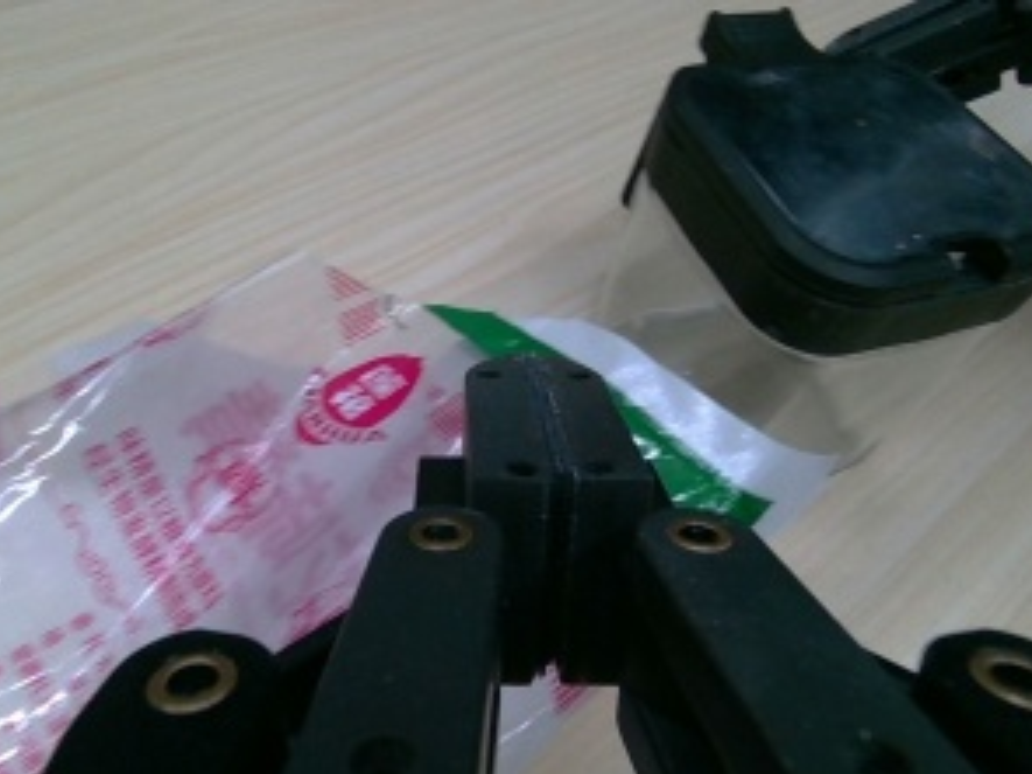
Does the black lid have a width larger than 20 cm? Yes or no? no
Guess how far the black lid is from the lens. 14 cm
